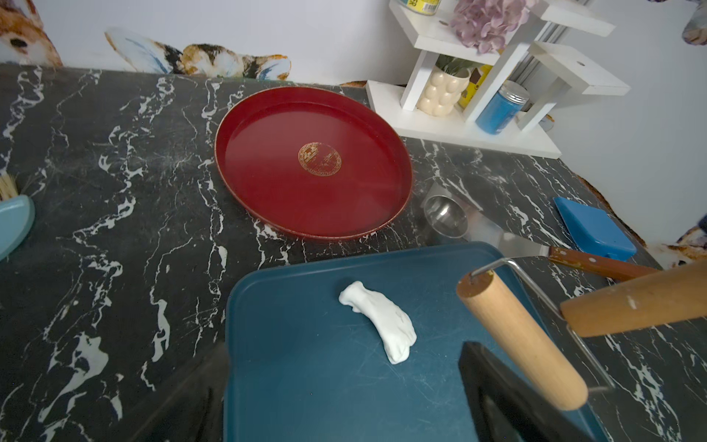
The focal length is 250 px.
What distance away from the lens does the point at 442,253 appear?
0.359 metres

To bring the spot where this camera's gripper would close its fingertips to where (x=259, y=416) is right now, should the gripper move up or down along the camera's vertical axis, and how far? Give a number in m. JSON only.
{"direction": "down", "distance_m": 0.114}

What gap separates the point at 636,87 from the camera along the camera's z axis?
514mm

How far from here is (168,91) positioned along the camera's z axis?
1.313ft

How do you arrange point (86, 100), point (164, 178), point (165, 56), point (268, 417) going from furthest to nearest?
point (165, 56), point (86, 100), point (164, 178), point (268, 417)

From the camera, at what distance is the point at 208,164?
346mm

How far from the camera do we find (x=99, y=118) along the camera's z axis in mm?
342

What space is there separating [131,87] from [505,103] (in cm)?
67.4

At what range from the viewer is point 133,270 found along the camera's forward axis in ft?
0.837

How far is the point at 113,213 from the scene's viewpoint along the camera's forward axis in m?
0.280

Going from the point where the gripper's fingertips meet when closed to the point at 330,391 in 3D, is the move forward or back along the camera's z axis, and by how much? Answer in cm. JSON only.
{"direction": "forward", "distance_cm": 14.3}

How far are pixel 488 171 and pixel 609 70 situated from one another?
371mm

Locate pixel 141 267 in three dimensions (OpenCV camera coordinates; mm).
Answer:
(-214, 51, 258)

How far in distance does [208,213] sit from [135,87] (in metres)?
0.260

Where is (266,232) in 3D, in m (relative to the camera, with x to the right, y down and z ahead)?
(-0.101, 0.020, 0.315)

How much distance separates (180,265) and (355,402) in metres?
0.225

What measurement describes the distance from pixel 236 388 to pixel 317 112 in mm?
411

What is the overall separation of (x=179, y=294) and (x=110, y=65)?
1.336ft

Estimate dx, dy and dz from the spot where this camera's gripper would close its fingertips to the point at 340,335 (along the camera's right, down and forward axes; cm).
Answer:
(-0.7, 7.1, 17.3)

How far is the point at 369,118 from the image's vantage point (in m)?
0.474

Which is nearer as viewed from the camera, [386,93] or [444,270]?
[444,270]

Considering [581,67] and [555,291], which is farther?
[581,67]

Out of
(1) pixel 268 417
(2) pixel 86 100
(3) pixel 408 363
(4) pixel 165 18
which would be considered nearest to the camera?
(1) pixel 268 417

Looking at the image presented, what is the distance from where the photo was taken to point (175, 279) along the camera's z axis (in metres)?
0.260

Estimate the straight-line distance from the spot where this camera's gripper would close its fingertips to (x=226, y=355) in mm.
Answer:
46

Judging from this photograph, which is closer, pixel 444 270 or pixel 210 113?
pixel 444 270

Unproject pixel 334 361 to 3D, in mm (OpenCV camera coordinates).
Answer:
(-12, 140, 253)
